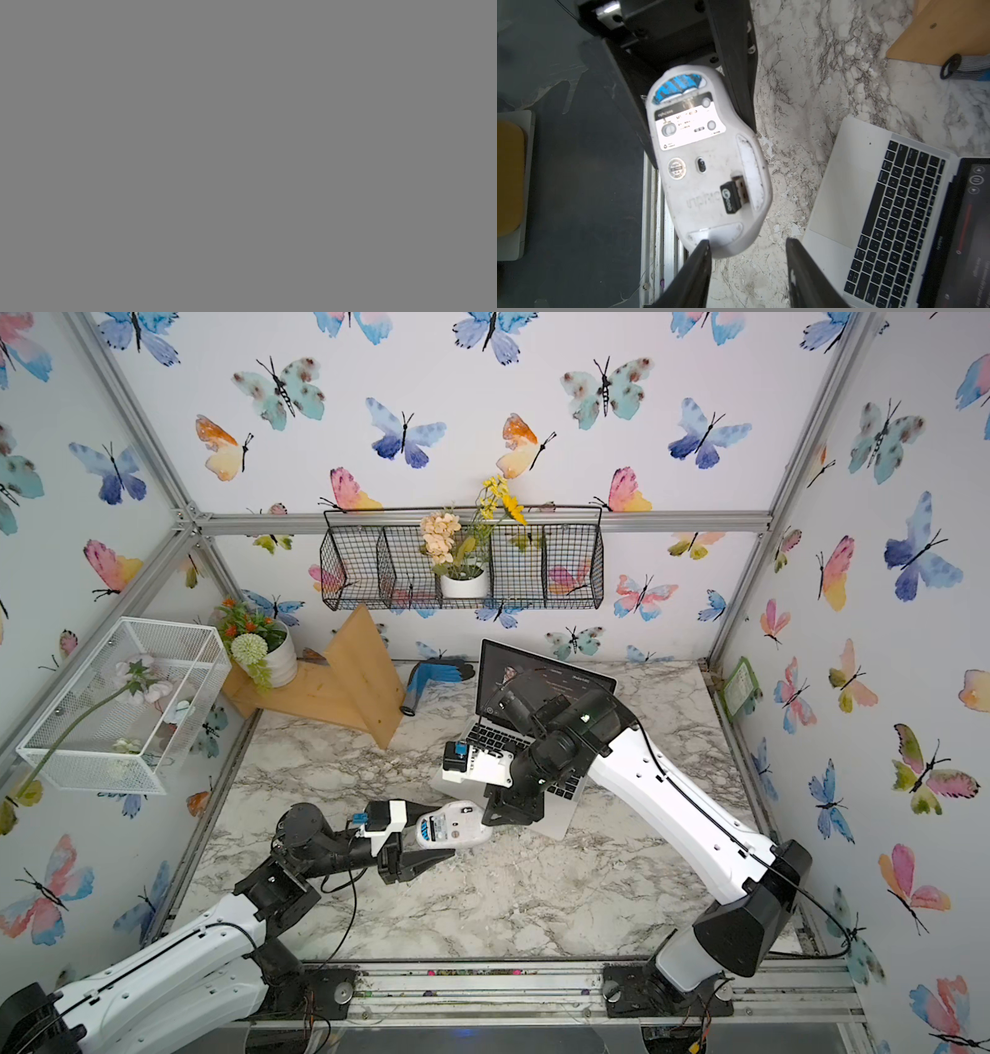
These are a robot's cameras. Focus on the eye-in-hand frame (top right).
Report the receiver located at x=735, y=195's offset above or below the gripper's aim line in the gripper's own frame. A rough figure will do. up: 32mm
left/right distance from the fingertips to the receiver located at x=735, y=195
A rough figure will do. left: 5mm
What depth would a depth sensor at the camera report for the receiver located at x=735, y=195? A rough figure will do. 85mm
